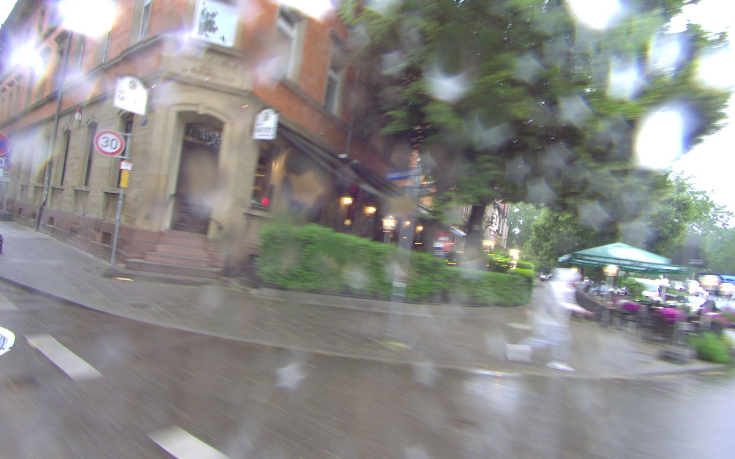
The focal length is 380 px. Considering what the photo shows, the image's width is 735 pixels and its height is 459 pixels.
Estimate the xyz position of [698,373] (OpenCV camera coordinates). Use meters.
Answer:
(7.41, 2.89, 8.52)

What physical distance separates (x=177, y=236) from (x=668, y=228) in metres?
36.0

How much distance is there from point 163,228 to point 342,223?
6.86 m

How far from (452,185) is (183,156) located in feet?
22.9

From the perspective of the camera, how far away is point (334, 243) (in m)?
8.67

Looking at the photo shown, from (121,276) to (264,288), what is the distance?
9.78ft

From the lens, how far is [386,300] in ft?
29.9

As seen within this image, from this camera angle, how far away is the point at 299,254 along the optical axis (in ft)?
28.0

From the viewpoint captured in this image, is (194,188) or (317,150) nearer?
(194,188)

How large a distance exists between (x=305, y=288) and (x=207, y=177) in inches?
163

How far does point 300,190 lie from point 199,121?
135 inches

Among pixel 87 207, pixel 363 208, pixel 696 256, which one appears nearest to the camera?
pixel 696 256

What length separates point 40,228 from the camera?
14694 millimetres

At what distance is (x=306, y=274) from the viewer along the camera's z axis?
27.9 feet

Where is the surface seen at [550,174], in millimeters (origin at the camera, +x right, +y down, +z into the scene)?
(5103, -1754, 10614)

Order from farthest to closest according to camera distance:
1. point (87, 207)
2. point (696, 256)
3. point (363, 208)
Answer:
point (363, 208), point (87, 207), point (696, 256)

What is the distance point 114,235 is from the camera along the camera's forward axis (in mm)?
9121

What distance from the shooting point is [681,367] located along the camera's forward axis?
8.52 meters

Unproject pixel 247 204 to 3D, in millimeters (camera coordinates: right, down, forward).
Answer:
(-3213, -908, 9944)

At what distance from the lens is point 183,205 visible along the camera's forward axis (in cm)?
989

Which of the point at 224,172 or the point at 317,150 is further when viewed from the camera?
the point at 317,150

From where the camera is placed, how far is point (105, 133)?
8.92 m

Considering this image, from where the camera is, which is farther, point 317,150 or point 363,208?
point 363,208
